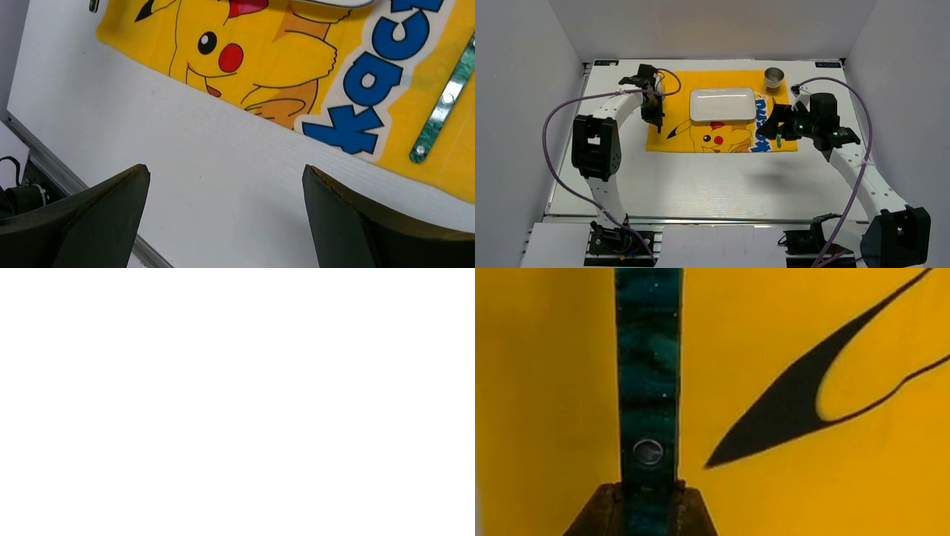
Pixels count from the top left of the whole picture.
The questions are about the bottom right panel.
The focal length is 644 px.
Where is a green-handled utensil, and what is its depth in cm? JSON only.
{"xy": [650, 309], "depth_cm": 11.4}
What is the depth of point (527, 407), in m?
0.190
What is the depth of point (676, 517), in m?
0.119
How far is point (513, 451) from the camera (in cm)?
19.8
